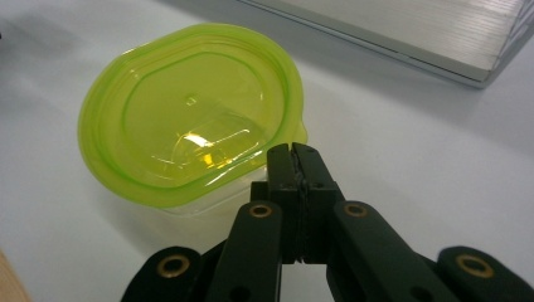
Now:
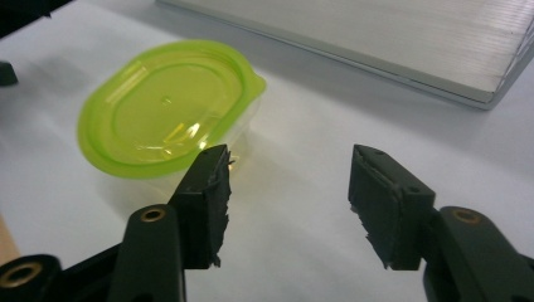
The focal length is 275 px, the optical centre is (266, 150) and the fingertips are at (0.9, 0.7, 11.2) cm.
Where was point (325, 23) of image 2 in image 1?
out of view
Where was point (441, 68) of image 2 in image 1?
[440, 46]
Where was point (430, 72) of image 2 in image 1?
[429, 49]
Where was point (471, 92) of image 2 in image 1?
[468, 70]
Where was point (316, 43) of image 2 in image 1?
[315, 16]
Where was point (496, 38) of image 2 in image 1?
[491, 19]
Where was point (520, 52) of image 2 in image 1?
[514, 33]
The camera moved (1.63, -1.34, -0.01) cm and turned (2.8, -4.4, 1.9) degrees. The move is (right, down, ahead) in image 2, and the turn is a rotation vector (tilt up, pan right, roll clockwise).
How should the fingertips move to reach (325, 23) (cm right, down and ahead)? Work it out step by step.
Match in image 1: out of view, so can't triangulate
Estimated depth ≈ 24.8 cm
Right of the camera ≈ 5.4 cm
Down from the camera ≈ -11.6 cm
From the fingertips = (right, down, depth) - fingertips = (5.4, -11.6, 24.8) - (0.9, 0.7, 11.2) = (4.5, -12.3, 13.6) cm
Between the fingers? no
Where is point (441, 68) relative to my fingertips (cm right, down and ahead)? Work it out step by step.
Match in image 1: (440, 46)
Lens distortion: small
Corrected for the turn = (440, 46) rotated by (-2.8, 4.4, -1.9) degrees = (464, 50)
Parallax in x = 464 - 441 = 23 px
Pixels from centre = 464 - 266 = 198 px
Depth = (focal length × move right - pixels from centre × move ahead) / parallax = (275 × 1.63 - 198 × (-0.01)) / 23 = (448.25 - (-1.98)) / 23 = 450.23 / 23 = 19.6 cm
Right of the camera = (x - centre x) × depth / focal length = (441 - 266) × 19.6 / 275 = 12.5 cm
Down from the camera = (y - centre y) × depth / focal length = (68 - 150) × 19.6 / 275 = -5.8 cm
From the fingertips = (right, down, depth) - fingertips = (12.5, -5.8, 19.6) - (0.9, 0.7, 11.2) = (11.6, -6.5, 8.4) cm
Between the fingers? no
